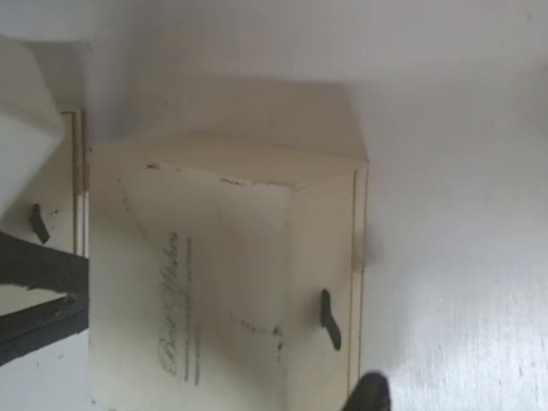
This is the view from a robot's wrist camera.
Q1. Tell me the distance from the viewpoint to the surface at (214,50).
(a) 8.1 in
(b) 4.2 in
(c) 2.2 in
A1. a

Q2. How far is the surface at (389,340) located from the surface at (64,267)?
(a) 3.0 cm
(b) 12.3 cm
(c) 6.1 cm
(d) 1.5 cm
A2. b

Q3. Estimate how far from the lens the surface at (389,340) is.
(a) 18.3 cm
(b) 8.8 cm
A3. a

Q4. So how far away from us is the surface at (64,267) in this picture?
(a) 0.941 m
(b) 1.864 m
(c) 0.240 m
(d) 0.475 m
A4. c

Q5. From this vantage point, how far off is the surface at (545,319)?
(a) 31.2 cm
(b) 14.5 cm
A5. b

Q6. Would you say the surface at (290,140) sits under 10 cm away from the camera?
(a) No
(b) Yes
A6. a

